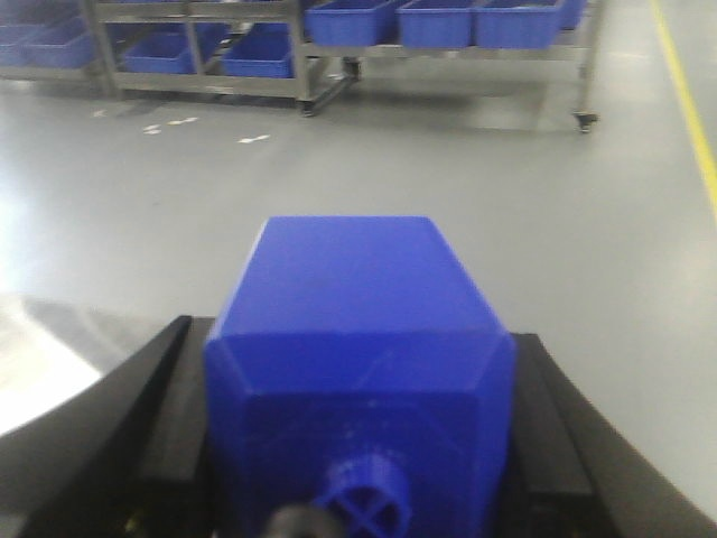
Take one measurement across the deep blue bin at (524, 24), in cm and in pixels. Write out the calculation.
True span ~ 34.8 cm
Opposite edges: (475, 24), (560, 24)
Span in pixels = 560 - 475 = 85 px
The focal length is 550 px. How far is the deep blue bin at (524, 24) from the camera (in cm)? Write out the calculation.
Distance = focal length * true span / span in pixels = 550 * 34.8 / 85 = 225.2 cm
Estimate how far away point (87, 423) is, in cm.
7.7
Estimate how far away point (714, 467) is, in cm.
114.4
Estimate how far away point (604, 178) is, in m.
2.18
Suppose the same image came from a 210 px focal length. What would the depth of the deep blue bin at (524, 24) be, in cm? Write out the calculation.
Distance = focal length * true span / span in pixels = 210 * 34.8 / 85 = 86.0 cm
